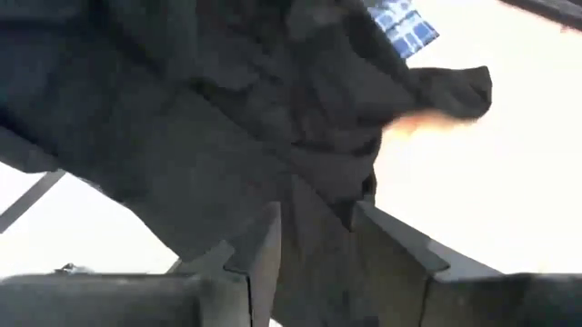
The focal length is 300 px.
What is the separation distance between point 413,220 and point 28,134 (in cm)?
43.8

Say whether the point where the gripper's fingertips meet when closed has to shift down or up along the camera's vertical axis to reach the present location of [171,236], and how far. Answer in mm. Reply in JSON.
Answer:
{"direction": "down", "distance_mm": 72}

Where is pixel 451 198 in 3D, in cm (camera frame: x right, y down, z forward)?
(20.5, 4.3, 38.0)

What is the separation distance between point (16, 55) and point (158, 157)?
6.76 inches

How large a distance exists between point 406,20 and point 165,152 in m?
0.441

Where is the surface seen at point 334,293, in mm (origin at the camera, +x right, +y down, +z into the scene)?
(48, 151, 346)

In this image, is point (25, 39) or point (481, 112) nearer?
point (25, 39)

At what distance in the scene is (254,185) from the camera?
0.394 meters

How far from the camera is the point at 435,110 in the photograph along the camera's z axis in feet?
1.400

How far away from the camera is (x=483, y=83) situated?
1.398 ft

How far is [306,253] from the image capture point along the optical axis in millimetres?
361

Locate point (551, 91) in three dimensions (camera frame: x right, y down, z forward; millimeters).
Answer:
(380, -109, 429)

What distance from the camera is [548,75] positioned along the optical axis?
43.9 centimetres

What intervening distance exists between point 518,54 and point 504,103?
0.101m

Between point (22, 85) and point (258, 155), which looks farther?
point (258, 155)

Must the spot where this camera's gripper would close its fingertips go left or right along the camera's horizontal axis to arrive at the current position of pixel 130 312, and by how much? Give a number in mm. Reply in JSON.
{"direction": "left", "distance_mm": 30}

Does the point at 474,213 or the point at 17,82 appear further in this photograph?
the point at 474,213

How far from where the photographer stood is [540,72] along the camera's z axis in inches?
17.43

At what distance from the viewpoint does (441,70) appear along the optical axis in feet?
1.417

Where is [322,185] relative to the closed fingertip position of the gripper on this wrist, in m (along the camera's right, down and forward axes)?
(0.028, 0.008, 0.282)

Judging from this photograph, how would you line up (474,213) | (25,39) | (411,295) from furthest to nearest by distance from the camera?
(474,213) > (25,39) > (411,295)

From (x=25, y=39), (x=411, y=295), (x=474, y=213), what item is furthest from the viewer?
(x=474, y=213)

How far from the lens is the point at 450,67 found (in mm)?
457

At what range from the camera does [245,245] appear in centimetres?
7.0

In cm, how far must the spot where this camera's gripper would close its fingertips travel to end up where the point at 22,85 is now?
32.2

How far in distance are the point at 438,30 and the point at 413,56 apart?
0.244ft

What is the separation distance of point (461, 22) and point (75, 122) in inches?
23.00
